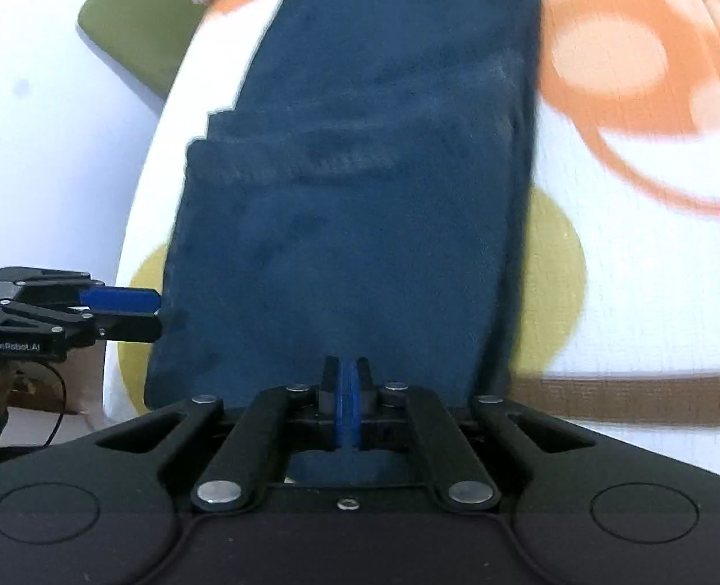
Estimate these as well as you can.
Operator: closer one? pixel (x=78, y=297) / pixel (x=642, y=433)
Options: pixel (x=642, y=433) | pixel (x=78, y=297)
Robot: pixel (x=642, y=433)
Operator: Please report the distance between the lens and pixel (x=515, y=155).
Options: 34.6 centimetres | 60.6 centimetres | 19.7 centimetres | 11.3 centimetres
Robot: 19.7 centimetres
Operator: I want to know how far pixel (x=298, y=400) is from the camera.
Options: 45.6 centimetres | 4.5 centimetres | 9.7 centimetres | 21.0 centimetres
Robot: 9.7 centimetres
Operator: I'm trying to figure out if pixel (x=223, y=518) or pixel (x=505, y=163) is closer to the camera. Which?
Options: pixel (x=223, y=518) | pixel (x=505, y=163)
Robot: pixel (x=223, y=518)
